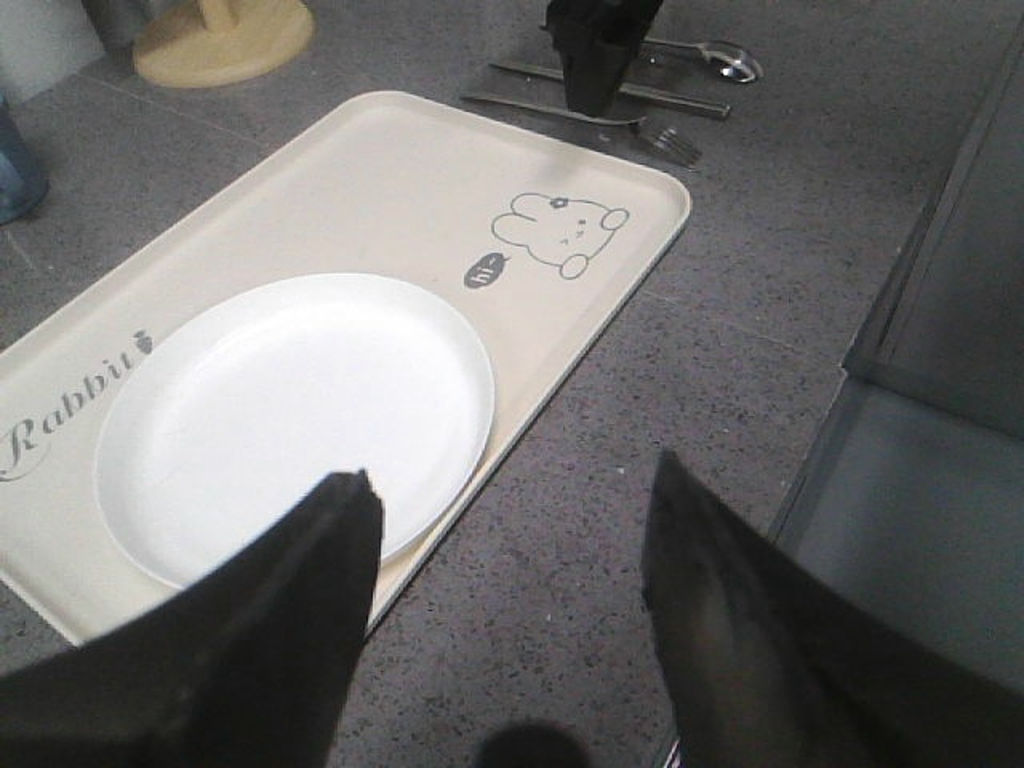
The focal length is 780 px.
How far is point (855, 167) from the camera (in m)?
0.482
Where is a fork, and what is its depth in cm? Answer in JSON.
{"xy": [666, 140], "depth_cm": 51.7}
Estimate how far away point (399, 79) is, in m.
0.600
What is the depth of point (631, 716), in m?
0.287
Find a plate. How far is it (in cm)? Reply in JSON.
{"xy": [308, 376], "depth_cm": 40.0}
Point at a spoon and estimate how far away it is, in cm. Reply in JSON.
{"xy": [733, 63], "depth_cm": 56.5}
